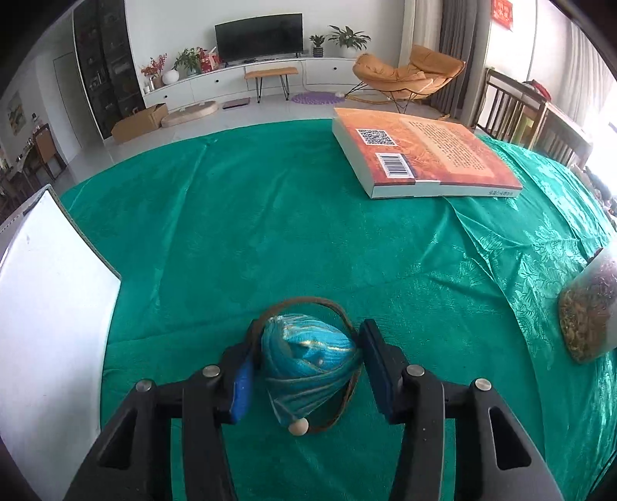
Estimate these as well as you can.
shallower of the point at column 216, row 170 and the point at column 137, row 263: point at column 137, row 263
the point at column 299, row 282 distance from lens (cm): 14.4
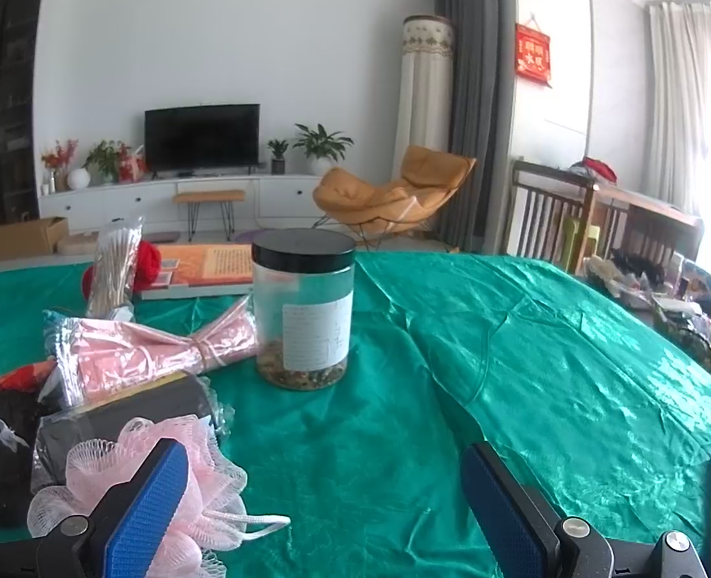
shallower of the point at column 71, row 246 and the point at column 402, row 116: point at column 71, row 246
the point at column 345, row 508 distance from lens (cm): 21.1
